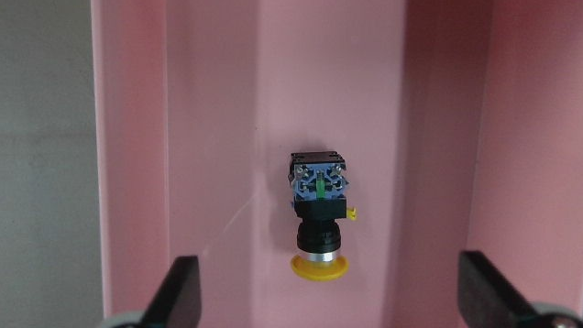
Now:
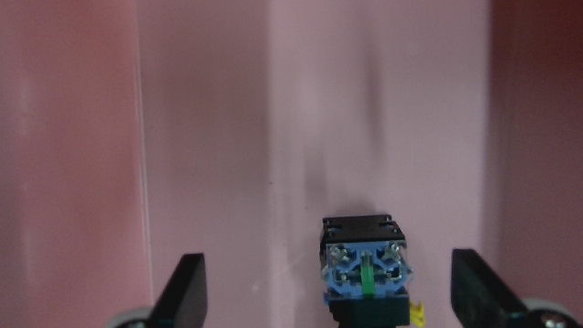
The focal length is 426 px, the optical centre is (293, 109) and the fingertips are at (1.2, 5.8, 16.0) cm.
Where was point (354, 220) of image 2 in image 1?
[312, 153]
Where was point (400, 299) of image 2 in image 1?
[340, 200]
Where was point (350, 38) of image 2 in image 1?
[313, 31]
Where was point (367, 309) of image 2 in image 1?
[319, 207]
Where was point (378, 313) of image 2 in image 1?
[326, 210]
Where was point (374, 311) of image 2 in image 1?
[323, 208]
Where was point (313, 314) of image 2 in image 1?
[282, 218]
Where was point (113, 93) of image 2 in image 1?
[152, 62]
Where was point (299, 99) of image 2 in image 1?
[277, 71]
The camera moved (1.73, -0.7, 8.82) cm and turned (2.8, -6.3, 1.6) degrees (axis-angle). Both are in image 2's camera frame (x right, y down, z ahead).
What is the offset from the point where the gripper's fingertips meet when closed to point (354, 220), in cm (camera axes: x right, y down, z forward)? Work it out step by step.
Match in image 1: (312, 153)
Lens distortion: small
Corrected for the turn = (312, 153) rotated by (-2.8, 6.3, -1.6) degrees = (361, 174)
Disparity in y = 174 − 220 = -46 px
Pixels from centre = 174 − 109 = 65 px
Depth = (focal length × move down − pixels from centre × move ahead) ÷ disparity = (426 × (-0.7) − 65 × 8.82) ÷ (-46) = (-298.2 − 573.3) ÷ (-46) = -871.5 ÷ (-46) = 18.9 cm
Right of the camera = (x − centre x) × depth ÷ focal length = (354 − 293) × 18.9 ÷ 426 = 2.7 cm
Down from the camera = (y − centre y) × depth ÷ focal length = (220 − 109) × 18.9 ÷ 426 = 4.9 cm
Offset = (right, down, depth) − fingertips = (2.7, 4.9, 18.9) − (1.2, 5.8, 16.0) = (1.5, -0.9, 2.9) cm
Would the fingertips close on that exact spot? no
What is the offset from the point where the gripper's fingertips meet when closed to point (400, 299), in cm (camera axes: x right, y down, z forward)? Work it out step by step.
Match in image 1: (340, 200)
Lens distortion: small
Corrected for the turn = (340, 200) rotated by (-2.8, 6.3, -1.6) degrees = (392, 222)
Disparity in y = 222 − 299 = -77 px
Pixels from centre = 222 − 109 = 113 px
Depth = (focal length × move down − pixels from centre × move ahead) ÷ disparity = (426 × (-0.7) − 113 × 8.82) ÷ (-77) = (-298.2 − 996.66) ÷ (-77) = -1294.86 ÷ (-77) = 16.8 cm
Right of the camera = (x − centre x) × depth ÷ focal length = (400 − 293) × 16.8 ÷ 426 = 4.2 cm
Down from the camera = (y − centre y) × depth ÷ focal length = (299 − 109) × 16.8 ÷ 426 = 7.5 cm
Offset = (right, down, depth) − fingertips = (4.2, 7.5, 16.8) − (1.2, 5.8, 16.0) = (3.0, 1.7, 0.8) cm
Would the fingertips close on that exact spot? no
